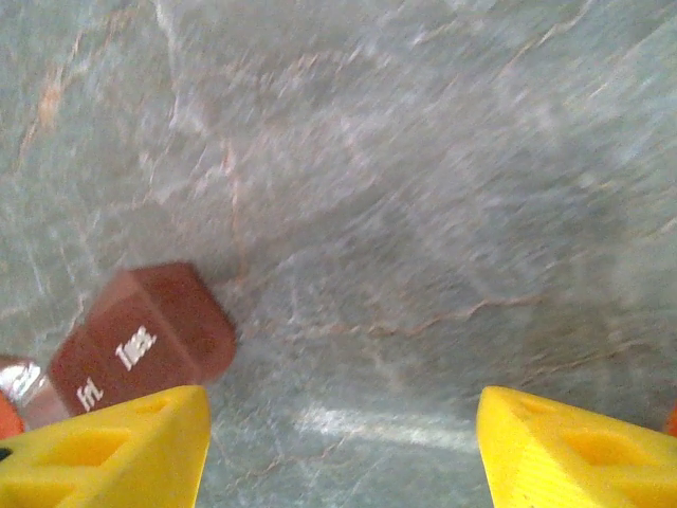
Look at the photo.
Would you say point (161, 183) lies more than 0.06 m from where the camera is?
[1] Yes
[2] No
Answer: [1] Yes
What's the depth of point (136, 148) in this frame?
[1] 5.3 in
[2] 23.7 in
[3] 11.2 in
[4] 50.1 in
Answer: [1] 5.3 in
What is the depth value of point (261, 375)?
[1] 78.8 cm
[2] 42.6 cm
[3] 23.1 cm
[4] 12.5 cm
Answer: [4] 12.5 cm
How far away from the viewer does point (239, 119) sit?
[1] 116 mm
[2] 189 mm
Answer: [1] 116 mm
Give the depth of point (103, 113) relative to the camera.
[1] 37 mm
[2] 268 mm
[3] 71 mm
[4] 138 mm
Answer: [4] 138 mm
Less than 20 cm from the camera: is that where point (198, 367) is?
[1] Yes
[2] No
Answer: [1] Yes
